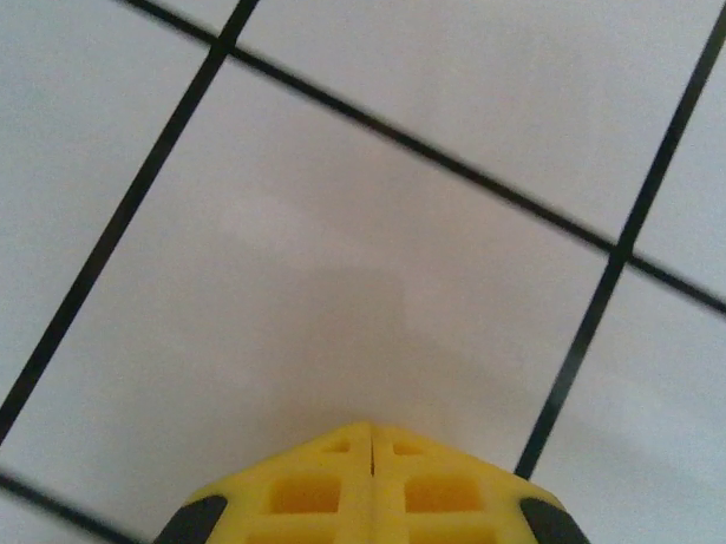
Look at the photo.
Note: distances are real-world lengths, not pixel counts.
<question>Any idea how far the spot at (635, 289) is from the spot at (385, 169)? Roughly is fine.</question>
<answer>Looks like 6 cm.</answer>
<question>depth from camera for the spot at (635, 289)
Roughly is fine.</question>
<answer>It's roughly 10 cm from the lens.</answer>
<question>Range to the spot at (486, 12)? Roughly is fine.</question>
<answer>About 11 cm from the camera.</answer>
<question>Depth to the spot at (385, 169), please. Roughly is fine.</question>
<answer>It's roughly 10 cm from the lens.</answer>
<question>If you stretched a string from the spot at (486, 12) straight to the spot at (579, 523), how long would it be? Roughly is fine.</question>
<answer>It comes to 12 cm.</answer>
